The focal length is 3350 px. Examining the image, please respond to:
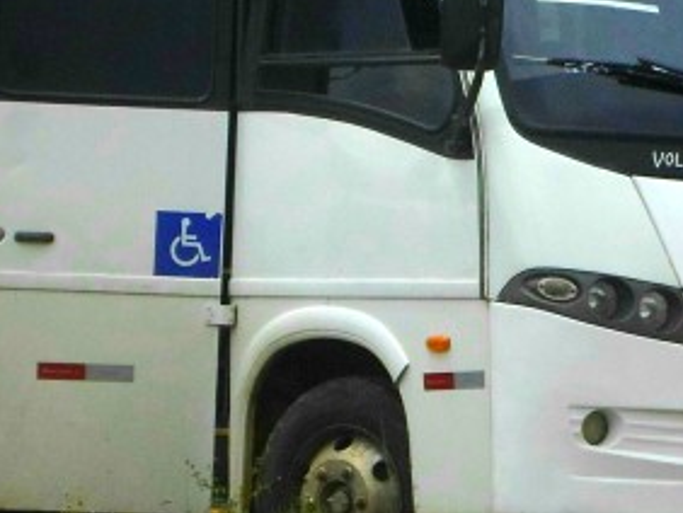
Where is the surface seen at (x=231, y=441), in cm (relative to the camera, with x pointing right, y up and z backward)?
(-38, -63, -1146)

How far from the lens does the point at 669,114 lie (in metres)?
10.7

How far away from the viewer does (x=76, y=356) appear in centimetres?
1152

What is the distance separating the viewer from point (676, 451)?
1049 cm

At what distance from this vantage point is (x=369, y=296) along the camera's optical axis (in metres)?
11.0

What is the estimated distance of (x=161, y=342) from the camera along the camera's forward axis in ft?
37.8

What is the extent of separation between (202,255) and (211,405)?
52 centimetres

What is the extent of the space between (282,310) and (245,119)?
27.6 inches

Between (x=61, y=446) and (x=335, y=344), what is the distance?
3.42 feet

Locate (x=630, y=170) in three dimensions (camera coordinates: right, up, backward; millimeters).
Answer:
(912, 271, -10559)

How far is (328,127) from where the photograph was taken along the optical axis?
441 inches

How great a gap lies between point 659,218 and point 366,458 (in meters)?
1.30

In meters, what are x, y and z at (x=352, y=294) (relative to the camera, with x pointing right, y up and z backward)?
(0.04, -0.12, -11.06)

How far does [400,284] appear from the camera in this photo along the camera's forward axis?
1088 cm

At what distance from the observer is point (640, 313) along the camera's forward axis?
1048cm

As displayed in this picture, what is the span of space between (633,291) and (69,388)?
2.15 metres

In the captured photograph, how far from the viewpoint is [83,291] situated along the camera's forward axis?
1149 centimetres

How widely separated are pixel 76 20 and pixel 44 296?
37.9 inches
